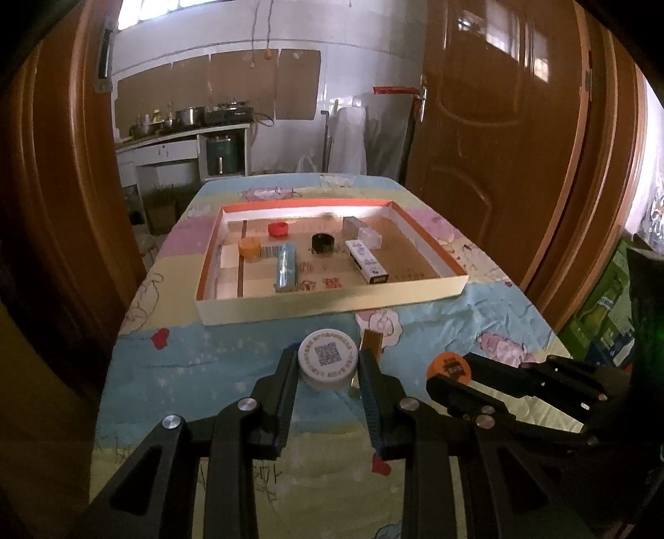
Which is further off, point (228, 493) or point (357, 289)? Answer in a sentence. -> Out of point (228, 493) and point (357, 289), the one further from the camera is point (357, 289).
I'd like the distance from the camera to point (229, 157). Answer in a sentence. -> Point (229, 157) has a depth from the camera of 147.0 centimetres.
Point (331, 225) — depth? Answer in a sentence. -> The z-distance from the camera to point (331, 225) is 39.2 centimetres.
